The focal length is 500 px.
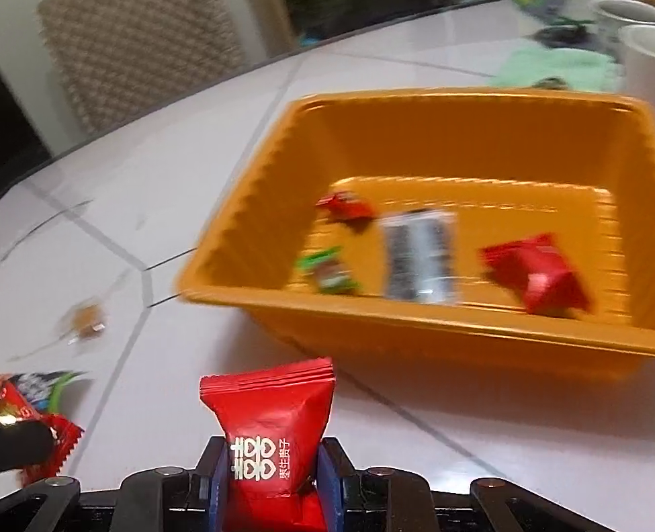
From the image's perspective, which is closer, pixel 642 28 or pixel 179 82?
pixel 642 28

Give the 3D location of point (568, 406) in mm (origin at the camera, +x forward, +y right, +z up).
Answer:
(231, 126, -68)

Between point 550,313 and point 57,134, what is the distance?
4.977ft

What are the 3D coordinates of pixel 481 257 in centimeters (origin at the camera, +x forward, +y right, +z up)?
(29.0, 9.2, 0.6)

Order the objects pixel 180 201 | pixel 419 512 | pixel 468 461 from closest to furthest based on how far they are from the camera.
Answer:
pixel 419 512 < pixel 468 461 < pixel 180 201

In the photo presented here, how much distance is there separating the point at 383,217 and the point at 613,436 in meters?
0.195

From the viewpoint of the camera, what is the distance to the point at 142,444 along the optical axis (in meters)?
0.271

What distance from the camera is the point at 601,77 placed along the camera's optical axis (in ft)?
1.331

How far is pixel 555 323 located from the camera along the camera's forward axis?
0.192 meters

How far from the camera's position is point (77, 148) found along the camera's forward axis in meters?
0.627

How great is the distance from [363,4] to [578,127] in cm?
124.1

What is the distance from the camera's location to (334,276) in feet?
1.004

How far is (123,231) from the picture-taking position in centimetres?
43.8

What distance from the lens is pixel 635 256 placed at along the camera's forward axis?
264 millimetres

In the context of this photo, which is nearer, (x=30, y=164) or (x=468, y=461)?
(x=468, y=461)

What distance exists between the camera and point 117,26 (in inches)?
40.70

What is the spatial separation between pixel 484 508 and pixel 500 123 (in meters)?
0.311
